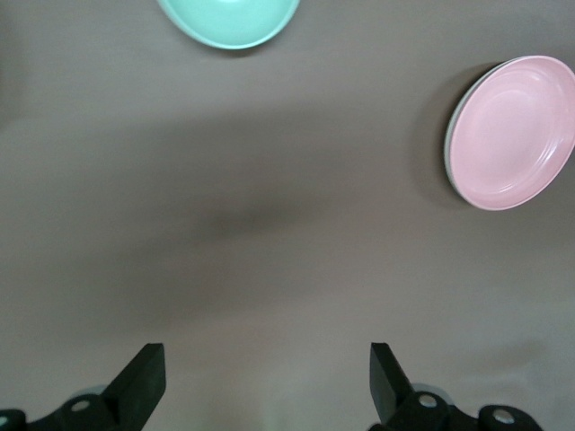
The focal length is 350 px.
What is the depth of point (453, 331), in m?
0.612
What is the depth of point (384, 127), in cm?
44.3
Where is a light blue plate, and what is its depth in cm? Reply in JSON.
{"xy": [226, 24], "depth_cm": 35.6}
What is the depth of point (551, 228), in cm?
56.0
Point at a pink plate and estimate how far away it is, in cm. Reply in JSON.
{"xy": [509, 139], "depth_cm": 47.2}
